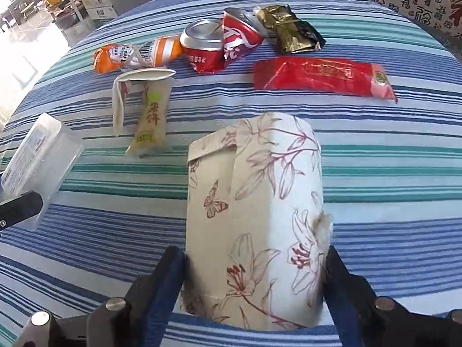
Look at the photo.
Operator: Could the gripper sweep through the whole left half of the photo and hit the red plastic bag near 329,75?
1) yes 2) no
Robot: 2
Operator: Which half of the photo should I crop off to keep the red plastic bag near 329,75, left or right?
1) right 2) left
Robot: 2
